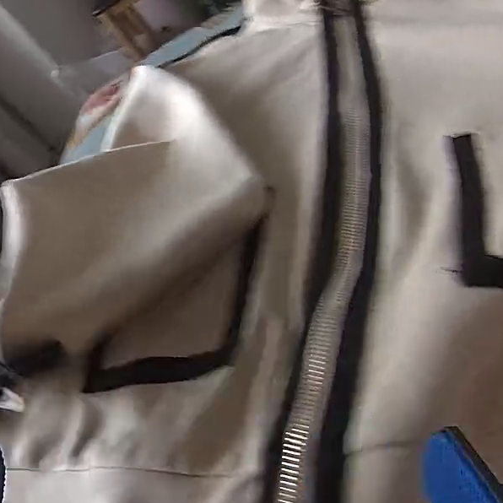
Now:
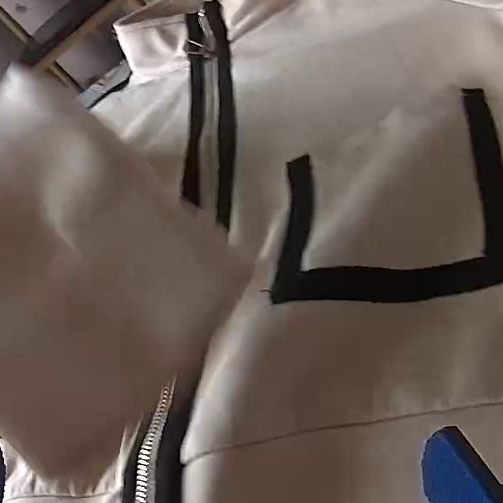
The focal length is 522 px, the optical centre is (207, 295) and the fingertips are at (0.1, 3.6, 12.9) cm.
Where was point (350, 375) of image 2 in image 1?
out of view
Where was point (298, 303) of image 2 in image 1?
[488, 290]
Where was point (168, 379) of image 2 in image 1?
[320, 355]
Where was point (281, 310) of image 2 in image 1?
[471, 294]
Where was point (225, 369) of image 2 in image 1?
[409, 352]
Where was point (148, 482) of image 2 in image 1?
[301, 470]
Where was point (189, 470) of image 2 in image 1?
[357, 462]
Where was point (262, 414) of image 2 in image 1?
[449, 408]
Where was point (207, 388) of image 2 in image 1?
[381, 371]
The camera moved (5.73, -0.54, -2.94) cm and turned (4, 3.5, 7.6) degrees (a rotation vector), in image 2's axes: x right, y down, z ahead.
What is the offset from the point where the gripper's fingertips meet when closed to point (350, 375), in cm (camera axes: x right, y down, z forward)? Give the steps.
Same point in image 1: out of view, so can't triangulate
Depth by eye: about 19.3 cm
Right of the camera: about 5.5 cm
Down from the camera: about 3.0 cm
Offset = (right, down, depth) - fingertips = (5.5, 3.0, 19.3) - (0.1, 3.6, 12.9) = (5.4, -0.6, 6.4) cm
Between the fingers? no
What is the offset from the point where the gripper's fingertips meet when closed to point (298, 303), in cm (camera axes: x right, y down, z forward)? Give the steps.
Same point in image 1: (488, 290)
Lens distortion: too large to triangulate
Depth by eye: about 21.3 cm
Right of the camera = (x - centre x) * depth / focal length = (298 - 207) * 21.3 / 522 = 3.7 cm
Down from the camera = (y - centre y) * depth / focal length = (303 - 295) * 21.3 / 522 = 0.3 cm
Offset = (right, down, depth) - fingertips = (3.7, 0.3, 21.3) - (0.1, 3.6, 12.9) = (3.6, -3.3, 8.4) cm
Between the fingers? no
